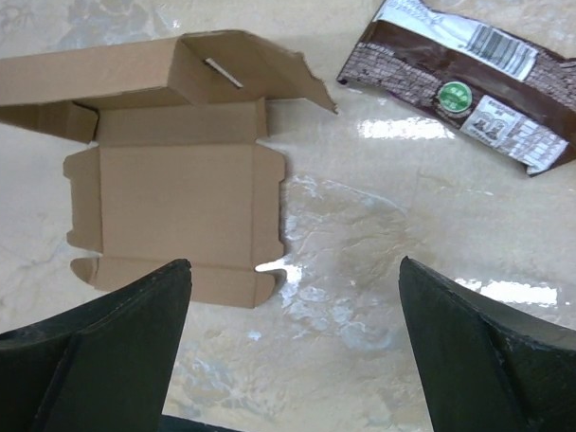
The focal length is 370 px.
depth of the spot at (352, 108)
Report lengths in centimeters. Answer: The spot at (352, 108) sits about 21.4 cm away.
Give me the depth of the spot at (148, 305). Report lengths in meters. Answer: The spot at (148, 305) sits about 0.107 m away.
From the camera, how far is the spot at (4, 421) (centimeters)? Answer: Close to 5.9 cm.
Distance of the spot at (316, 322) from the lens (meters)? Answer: 0.232 m, roughly.
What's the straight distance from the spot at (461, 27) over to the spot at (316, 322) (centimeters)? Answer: I get 17.9 cm.
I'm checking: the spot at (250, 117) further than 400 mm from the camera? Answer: nope
